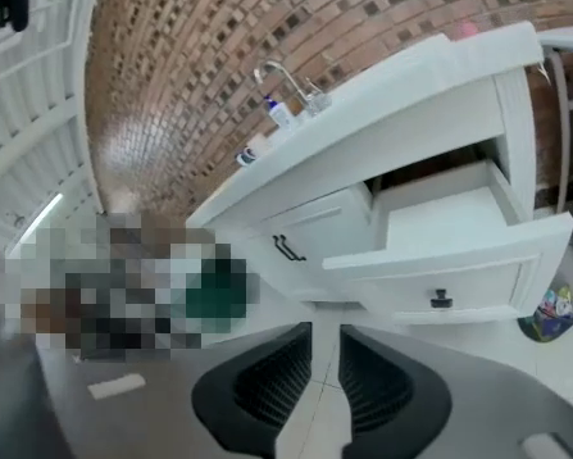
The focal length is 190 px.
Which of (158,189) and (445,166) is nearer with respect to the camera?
(445,166)

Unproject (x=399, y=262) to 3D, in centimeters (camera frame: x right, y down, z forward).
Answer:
(13.4, 4.0, 20.5)

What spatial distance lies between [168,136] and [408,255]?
1.751 metres

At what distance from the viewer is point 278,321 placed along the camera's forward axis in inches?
48.32

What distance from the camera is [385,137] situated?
0.861 ft

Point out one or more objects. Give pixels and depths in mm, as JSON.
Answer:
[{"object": "drawer", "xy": [454, 248], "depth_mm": 161}]

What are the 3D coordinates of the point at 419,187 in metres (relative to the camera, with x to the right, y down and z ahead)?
(0.260, -0.086, 0.320)

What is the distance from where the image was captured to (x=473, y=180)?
0.249m

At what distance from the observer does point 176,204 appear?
2.069 metres

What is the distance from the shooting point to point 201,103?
1029mm

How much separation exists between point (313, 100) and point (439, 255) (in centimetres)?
70.5

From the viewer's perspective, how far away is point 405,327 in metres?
0.611

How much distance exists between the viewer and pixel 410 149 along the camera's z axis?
0.832 ft

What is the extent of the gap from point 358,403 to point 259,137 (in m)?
0.999

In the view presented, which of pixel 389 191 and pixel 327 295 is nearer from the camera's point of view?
pixel 389 191

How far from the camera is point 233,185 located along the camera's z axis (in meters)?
0.471

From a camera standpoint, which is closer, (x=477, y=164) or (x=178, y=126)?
(x=477, y=164)

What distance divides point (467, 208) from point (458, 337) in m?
0.514
